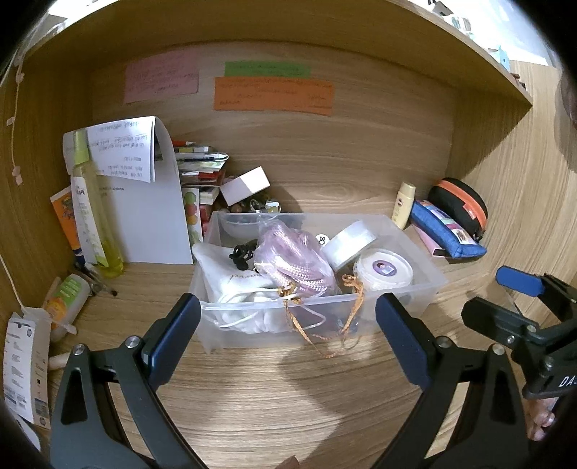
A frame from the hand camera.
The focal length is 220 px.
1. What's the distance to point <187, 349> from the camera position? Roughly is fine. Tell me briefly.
About 7 inches.
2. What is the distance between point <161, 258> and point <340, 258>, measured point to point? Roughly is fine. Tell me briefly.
It's about 10 inches.
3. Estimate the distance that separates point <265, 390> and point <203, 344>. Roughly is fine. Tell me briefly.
Approximately 3 inches.
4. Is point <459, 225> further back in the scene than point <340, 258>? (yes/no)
yes
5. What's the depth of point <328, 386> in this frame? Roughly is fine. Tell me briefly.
Around 7 inches.
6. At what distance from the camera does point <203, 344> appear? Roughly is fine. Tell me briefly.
The depth is 7 inches.
